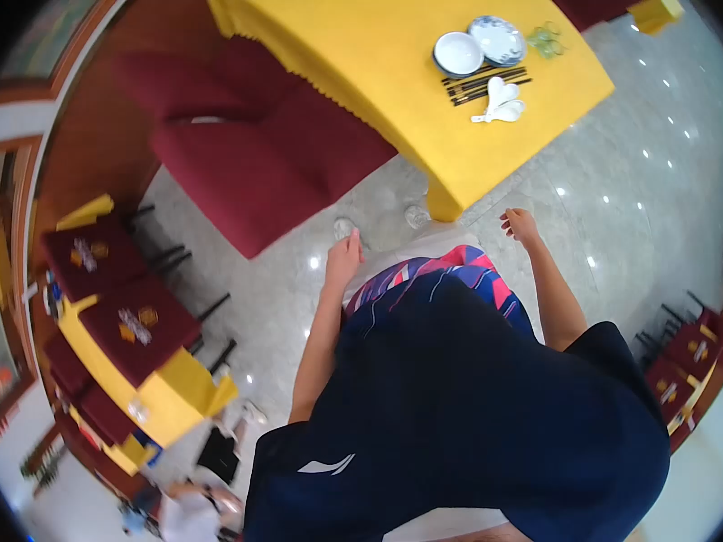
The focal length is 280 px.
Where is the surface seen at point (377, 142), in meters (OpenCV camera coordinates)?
(0.054, -0.448, 0.895)

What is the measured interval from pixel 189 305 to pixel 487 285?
65.72 inches

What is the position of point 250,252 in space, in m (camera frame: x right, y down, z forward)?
(-0.222, -0.037, 0.525)

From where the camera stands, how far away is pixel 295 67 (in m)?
0.77

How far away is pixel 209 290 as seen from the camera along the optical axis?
1.55 meters

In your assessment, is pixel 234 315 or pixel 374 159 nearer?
pixel 374 159

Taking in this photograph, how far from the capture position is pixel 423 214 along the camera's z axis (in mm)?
1343

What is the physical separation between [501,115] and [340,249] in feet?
1.73

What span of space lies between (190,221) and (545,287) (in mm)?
1814

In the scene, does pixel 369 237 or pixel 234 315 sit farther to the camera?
pixel 234 315

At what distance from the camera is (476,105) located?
0.57 m

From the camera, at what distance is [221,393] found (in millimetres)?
1168

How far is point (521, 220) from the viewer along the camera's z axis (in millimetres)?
538

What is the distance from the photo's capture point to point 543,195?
1.33 m

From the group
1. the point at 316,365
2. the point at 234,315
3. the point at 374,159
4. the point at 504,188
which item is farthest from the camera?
the point at 234,315

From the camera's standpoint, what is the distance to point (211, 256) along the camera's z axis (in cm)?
155.1

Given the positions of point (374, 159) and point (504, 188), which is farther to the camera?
point (504, 188)

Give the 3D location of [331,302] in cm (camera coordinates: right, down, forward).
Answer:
(-5.6, 5.8, 51.0)

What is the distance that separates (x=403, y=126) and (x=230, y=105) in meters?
0.50

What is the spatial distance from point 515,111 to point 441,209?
0.41 metres

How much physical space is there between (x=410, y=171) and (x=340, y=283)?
1034mm

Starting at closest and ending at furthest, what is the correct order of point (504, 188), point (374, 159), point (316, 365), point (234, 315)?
point (316, 365) < point (374, 159) < point (504, 188) < point (234, 315)

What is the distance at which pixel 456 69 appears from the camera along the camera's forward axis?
0.49 meters
